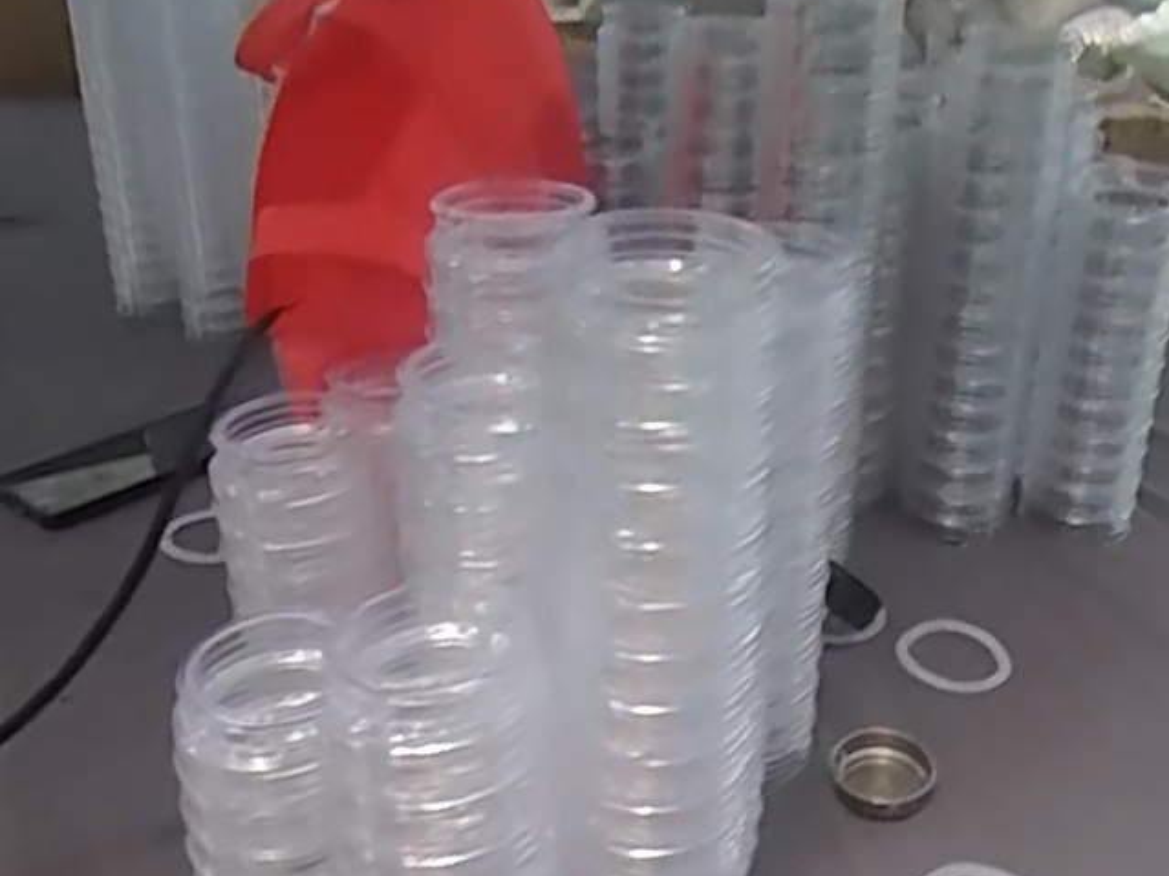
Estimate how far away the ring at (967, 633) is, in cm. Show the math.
Edges: (898, 638), (1009, 678)
Physical span ≈ 6.2 cm
Span in the image = √((1009 - 898)² + (678 - 638)²) = 118 px
Focal length ≈ 1190 px
Distance = focal length × physical span / span in the image = 1190 × 6.2 / 118 = 62.5 cm
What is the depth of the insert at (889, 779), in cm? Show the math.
Edges: (829, 773), (937, 773)
Physical span ≈ 4.8 cm
Span in the image = 937 - 829 = 108 px
Distance = focal length × physical span / span in the image = 1190 × 4.8 / 108 = 52.9 cm
